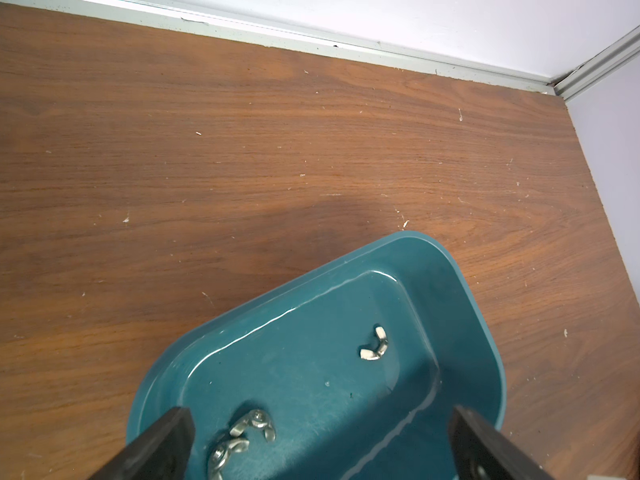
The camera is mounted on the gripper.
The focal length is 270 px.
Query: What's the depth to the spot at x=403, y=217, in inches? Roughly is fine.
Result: 12 in
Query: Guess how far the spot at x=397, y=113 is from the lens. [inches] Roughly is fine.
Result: 14 in
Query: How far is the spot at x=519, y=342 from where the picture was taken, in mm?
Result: 327 mm
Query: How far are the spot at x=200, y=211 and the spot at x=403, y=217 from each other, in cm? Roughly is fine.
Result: 21 cm
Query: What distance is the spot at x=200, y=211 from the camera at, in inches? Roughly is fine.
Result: 9 in
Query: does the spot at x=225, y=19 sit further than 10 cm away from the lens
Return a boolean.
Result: true
